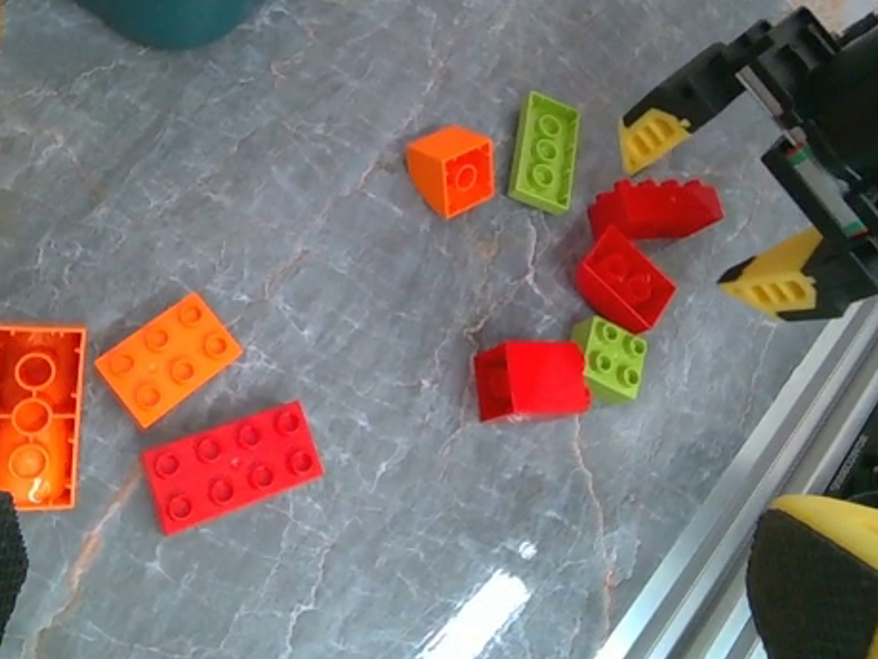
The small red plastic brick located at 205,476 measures 3.0 centimetres across.
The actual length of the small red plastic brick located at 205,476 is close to 6.2 centimetres.
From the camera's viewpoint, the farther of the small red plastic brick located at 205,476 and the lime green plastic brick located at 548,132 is the lime green plastic brick.
